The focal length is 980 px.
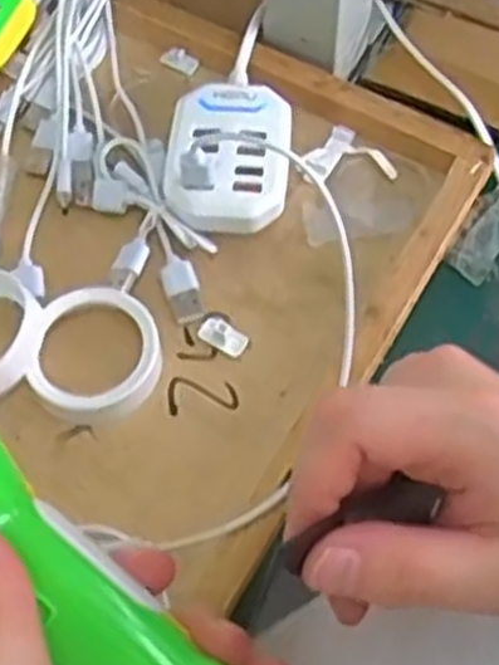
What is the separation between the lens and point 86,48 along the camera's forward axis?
18.05 inches

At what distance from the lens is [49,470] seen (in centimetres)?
38.4

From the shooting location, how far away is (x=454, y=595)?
270mm

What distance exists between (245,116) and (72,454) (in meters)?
0.160

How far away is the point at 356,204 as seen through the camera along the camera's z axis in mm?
435

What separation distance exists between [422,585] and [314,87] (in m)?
0.253

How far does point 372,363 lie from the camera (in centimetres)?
38.5

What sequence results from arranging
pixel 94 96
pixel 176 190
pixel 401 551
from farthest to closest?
pixel 94 96 > pixel 176 190 > pixel 401 551

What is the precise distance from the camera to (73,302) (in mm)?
396

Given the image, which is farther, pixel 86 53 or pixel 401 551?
pixel 86 53

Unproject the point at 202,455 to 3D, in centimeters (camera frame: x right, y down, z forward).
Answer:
(-1.7, 4.6, 38.1)

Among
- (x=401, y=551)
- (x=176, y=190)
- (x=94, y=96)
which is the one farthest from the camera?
(x=94, y=96)

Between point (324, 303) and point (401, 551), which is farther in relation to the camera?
point (324, 303)

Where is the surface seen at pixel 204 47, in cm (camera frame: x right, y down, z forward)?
(-2.2, -13.8, 46.5)

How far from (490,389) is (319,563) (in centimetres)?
6.9

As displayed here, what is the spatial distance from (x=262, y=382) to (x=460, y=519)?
0.132 metres

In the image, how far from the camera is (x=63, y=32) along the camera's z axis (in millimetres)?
454

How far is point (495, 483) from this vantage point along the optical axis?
10.62 inches

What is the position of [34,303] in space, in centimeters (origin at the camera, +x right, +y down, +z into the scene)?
(-8.5, -1.2, 39.5)

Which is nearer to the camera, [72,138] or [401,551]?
[401,551]

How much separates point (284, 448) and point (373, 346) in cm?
5.4

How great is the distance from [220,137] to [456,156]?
0.346 feet

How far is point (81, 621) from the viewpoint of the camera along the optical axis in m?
0.269
